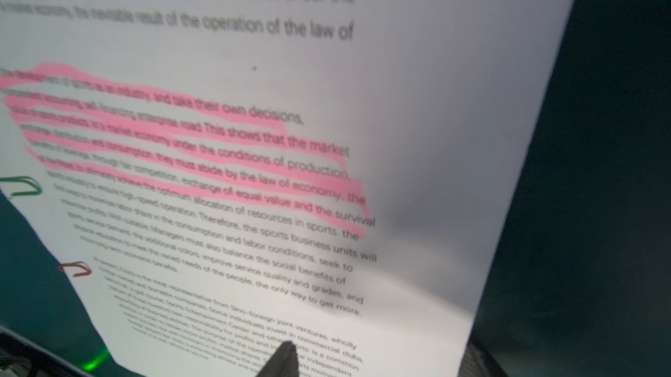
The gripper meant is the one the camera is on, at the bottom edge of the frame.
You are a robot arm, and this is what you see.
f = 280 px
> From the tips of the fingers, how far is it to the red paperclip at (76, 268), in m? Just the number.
0.171
